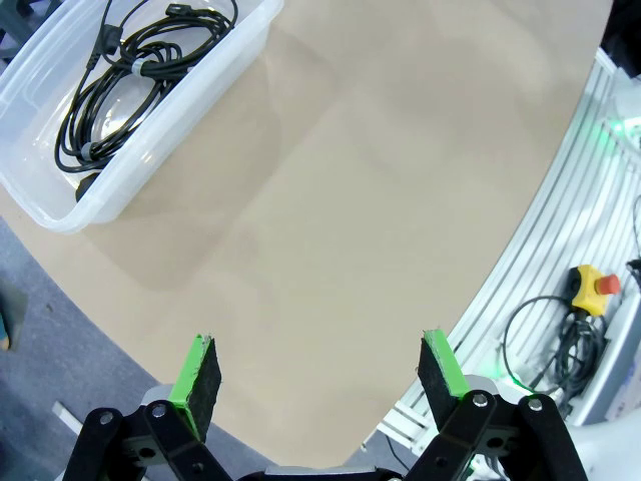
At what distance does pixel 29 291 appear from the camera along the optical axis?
116.2 centimetres

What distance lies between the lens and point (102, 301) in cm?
36.3

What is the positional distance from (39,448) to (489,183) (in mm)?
1946

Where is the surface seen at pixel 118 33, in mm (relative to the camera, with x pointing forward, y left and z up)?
(329, 237, 254)

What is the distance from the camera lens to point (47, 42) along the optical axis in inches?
10.68

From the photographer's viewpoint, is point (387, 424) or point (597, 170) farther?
point (597, 170)

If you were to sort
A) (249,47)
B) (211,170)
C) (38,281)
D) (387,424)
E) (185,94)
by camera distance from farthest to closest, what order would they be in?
(38,281)
(387,424)
(211,170)
(249,47)
(185,94)

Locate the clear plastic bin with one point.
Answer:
[151, 161]

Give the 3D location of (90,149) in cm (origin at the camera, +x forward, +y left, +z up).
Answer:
(31.1, 23.4, 10.1)

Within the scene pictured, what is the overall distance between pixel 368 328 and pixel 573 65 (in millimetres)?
561

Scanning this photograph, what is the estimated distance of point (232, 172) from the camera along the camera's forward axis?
387 mm

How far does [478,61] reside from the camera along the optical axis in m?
0.43

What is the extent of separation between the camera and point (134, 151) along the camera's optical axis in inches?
10.60

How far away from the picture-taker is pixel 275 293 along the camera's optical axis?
0.39 meters

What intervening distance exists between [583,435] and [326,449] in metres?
0.32

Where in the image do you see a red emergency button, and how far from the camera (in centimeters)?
(593,287), 53.5 centimeters

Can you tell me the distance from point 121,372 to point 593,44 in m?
1.71

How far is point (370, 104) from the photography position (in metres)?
0.41

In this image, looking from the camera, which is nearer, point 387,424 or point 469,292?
point 469,292
